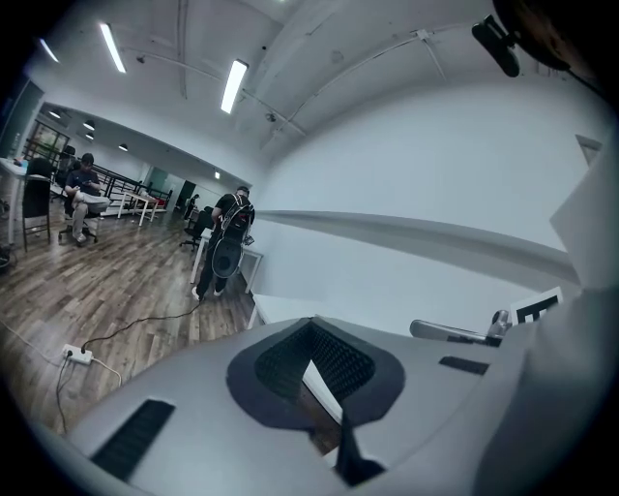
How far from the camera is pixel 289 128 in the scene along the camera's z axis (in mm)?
2394

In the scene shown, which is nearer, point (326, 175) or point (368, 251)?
point (368, 251)

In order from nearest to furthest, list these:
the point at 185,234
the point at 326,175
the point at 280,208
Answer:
the point at 326,175, the point at 280,208, the point at 185,234

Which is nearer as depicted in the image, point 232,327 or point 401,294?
point 401,294

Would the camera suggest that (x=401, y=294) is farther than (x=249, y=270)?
No

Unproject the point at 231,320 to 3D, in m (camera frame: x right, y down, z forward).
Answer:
(-0.936, 0.881, 1.538)

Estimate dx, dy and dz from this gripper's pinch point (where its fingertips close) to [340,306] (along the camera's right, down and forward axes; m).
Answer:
(0.231, 0.396, 0.936)

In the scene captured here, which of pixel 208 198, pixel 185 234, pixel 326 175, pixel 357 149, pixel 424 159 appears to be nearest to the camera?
pixel 424 159

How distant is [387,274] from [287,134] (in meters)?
3.208

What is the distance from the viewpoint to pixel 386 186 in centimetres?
88.4

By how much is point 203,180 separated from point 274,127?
16.690ft

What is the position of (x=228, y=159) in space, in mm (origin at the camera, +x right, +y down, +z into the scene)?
(-2035, -2225, 3100)

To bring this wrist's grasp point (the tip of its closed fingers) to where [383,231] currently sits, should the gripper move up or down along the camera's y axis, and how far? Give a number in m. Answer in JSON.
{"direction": "up", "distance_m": 0.170}

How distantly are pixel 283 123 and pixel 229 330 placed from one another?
3359mm

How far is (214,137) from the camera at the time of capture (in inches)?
107.03

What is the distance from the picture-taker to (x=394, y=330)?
0.716 metres

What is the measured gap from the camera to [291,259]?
1.761 metres

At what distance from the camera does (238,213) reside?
1.609 metres

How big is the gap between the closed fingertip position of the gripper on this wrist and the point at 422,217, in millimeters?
833

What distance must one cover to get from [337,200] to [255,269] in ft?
6.115

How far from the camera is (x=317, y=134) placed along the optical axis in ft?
6.877

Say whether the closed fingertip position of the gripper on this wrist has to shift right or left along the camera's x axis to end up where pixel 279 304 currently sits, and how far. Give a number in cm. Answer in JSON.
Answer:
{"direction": "left", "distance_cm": 18.4}

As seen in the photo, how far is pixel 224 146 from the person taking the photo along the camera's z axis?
116.18 inches

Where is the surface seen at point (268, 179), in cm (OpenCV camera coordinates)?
(-99.4, -164.5, 330.4)

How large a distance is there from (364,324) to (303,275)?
0.788 meters

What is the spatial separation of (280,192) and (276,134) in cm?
144.0

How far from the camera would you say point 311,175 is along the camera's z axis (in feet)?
5.637
